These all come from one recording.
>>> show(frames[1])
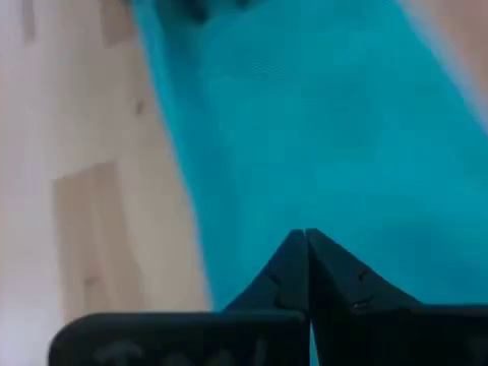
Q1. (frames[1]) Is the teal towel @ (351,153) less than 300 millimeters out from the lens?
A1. yes

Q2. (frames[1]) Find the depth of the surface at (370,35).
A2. 171 millimeters

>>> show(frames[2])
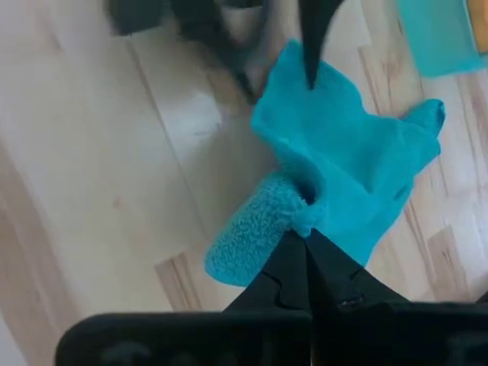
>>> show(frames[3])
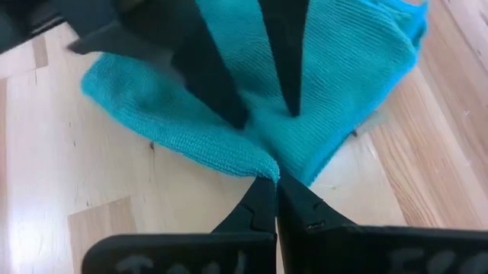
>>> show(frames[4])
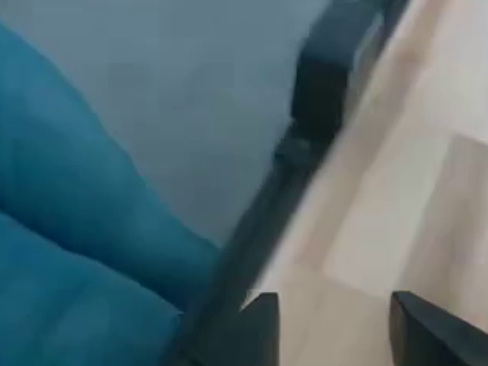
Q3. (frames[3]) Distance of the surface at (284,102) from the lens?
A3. 146 millimeters

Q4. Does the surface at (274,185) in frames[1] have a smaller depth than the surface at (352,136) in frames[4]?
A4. yes

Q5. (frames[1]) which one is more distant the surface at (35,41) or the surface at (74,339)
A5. the surface at (35,41)

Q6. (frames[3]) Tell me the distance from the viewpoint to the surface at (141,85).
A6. 156 millimeters

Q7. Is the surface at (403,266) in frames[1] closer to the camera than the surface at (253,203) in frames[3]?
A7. no

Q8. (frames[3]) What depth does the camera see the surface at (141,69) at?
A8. 159 millimeters

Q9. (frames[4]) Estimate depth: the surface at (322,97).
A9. 239 millimeters

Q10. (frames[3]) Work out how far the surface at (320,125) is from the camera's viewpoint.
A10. 140 millimeters

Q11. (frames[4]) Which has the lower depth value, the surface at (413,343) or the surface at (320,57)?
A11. the surface at (413,343)

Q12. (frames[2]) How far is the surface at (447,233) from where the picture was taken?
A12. 359 millimeters

